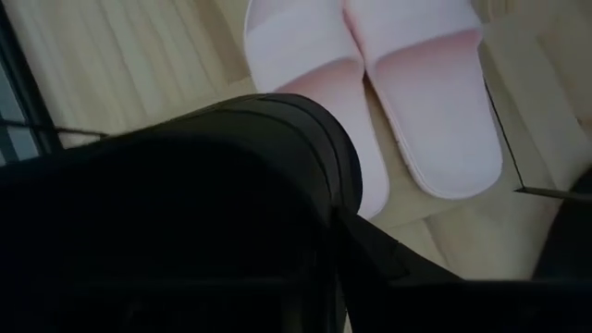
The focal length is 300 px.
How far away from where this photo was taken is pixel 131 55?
1.278 feet

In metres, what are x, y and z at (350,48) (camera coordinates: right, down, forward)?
(0.042, -0.098, 0.241)

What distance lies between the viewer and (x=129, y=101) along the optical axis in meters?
0.390

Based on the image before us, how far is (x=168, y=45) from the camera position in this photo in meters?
0.380

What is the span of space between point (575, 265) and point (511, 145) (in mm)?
129

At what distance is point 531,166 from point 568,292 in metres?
0.350

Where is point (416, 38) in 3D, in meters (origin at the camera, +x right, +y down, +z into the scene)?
(0.092, -0.102, 0.232)

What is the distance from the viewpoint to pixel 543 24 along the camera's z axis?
30.8 centimetres

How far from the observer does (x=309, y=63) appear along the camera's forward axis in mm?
243

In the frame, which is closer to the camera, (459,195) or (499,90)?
(459,195)

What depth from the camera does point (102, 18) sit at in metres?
0.397

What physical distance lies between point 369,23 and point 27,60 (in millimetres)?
471

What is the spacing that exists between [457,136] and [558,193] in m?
0.145

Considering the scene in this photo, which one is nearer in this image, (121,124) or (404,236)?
(404,236)

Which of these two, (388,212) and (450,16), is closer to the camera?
(450,16)

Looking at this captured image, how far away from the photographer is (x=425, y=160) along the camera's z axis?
257 mm

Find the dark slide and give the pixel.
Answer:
(185, 214)

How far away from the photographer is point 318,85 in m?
0.257
